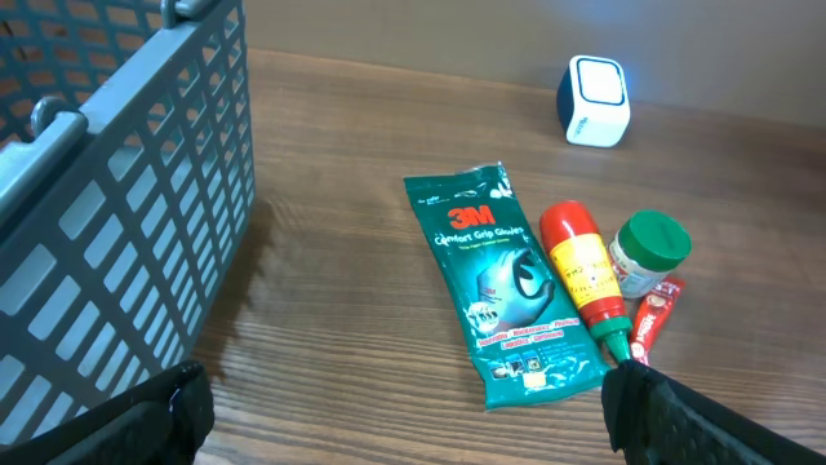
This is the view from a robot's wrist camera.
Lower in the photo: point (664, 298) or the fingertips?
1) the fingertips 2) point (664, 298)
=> 1
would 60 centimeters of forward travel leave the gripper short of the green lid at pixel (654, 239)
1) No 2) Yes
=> 1
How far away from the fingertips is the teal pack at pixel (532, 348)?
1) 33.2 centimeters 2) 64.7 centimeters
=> 1
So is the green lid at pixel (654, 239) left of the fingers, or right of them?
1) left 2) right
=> 2
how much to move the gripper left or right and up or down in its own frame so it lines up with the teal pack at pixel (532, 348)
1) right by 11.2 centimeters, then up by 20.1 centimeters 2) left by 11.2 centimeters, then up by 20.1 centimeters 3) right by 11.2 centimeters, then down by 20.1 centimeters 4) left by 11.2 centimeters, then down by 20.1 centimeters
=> 3
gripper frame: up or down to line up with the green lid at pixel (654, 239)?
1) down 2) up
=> 1
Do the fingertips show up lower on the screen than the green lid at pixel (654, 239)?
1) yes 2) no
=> 1
